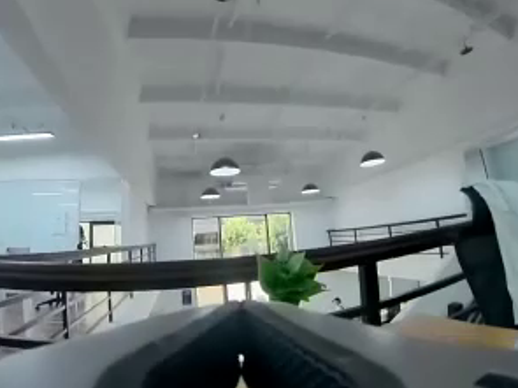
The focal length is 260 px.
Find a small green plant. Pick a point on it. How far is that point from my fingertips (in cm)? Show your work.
Where the fingertips would meet: at (251, 291), depth ≈ 11.0 cm
Small green plant: at (290, 278), depth ≈ 47.4 cm
Forward = object depth − fingertip depth = 47.4 − 11.0 = 36.4 cm
Right of the fingertips ≈ 10.0 cm
Down from the fingertips ≈ 15.3 cm
Straight-line distance = √(forward² + right² + down²) = √(36.4² + 10.0² + 15.3²) = 40.7 cm
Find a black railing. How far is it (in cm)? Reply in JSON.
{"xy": [23, 273], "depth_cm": 62.5}
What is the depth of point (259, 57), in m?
3.757
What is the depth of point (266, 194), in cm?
627.2
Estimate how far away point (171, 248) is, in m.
5.560
